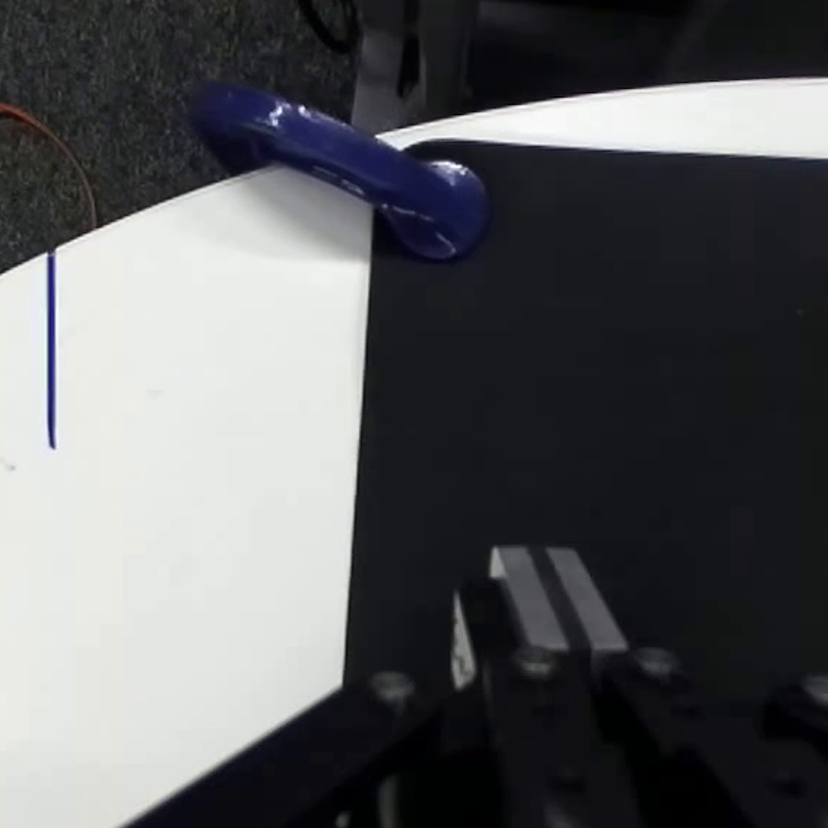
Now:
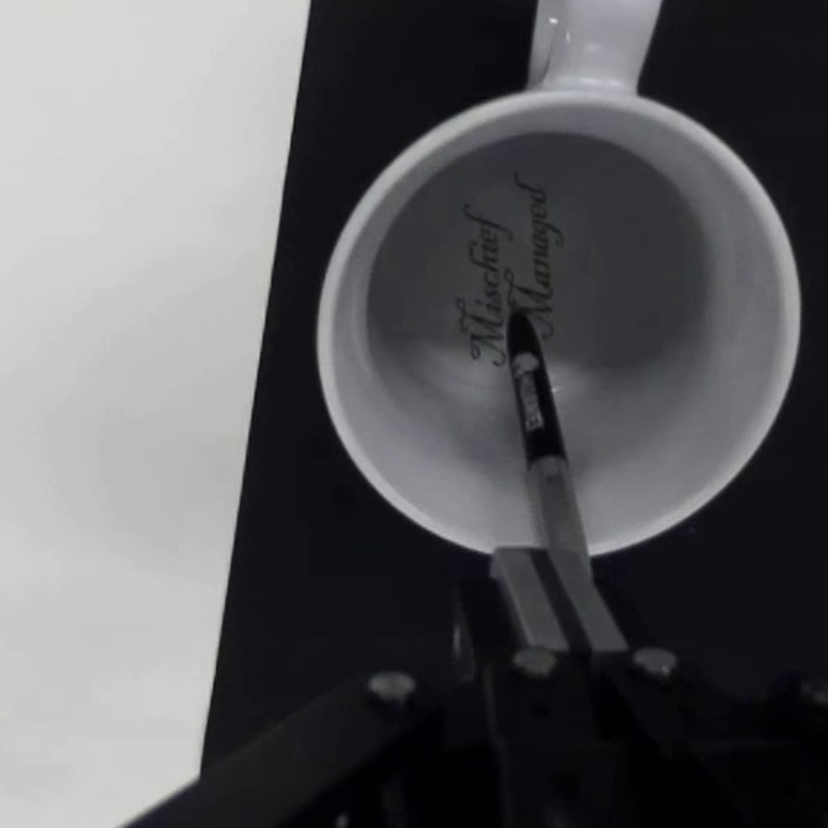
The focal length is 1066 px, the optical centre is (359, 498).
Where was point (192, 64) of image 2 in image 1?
[256, 708]
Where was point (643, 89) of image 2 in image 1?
hidden
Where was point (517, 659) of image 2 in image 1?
on the gripper
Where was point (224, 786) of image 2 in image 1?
on the gripper
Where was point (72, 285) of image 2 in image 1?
out of view
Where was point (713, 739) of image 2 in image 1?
on the gripper
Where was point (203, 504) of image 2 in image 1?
out of view
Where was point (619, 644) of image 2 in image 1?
on the gripper
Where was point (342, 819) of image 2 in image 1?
on the gripper
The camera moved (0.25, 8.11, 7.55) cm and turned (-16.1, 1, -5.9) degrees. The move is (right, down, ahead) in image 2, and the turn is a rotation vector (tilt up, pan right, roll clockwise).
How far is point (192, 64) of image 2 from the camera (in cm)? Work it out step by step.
Match in image 1: (256, 708)
Lens distortion: small
Without the rotation = (256, 708) rotated by (16.1, -1, 5.9) degrees = (233, 394)
Parallax in y = 394 - 64 = 330 px
Pixels from centre = 394 - 498 = -104 px
Depth = (focal length · move down - pixels from centre · move ahead) / parallax = (1066 · 8.11 - (-104) · 7.55) / 330 = (8645.26 - (-785.2)) / 330 = 9430.46 / 330 = 28.6 cm
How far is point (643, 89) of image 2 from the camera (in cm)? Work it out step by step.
Match in image 1: hidden, so can't triangulate
Estimated depth ≈ 27.9 cm
